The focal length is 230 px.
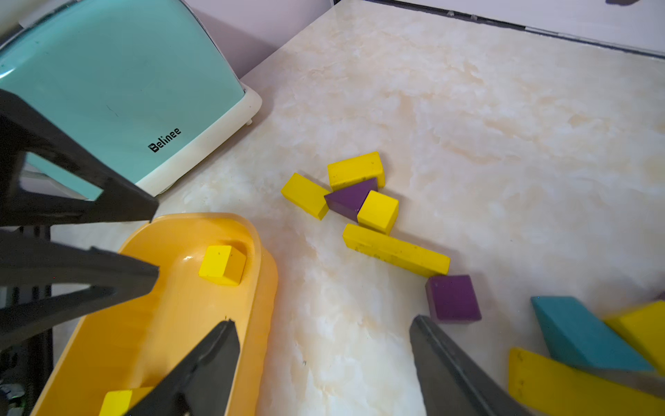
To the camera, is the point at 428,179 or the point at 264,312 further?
the point at 428,179

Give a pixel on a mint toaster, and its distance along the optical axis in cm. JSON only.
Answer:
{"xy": [118, 83], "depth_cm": 26.0}

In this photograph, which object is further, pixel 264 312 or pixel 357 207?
pixel 357 207

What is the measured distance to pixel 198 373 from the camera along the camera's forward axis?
0.067m

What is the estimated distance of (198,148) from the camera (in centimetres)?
33.3

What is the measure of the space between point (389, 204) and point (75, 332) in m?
0.290

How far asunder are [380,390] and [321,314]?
0.070 metres

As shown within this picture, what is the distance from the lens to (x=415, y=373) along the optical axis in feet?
0.591

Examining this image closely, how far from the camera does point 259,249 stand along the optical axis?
19.1 cm

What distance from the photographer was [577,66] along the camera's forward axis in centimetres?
27.5

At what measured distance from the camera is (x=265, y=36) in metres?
0.498

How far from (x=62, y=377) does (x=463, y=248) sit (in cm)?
35.1

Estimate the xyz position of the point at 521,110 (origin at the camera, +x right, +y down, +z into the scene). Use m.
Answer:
(0.226, -0.096, 0.266)

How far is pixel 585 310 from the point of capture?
0.536 feet

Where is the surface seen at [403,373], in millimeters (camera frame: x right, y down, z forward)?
(62, 127, 182)

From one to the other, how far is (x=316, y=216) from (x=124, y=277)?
17.5 cm

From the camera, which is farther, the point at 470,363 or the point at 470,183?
the point at 470,183

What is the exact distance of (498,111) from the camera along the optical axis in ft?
0.894
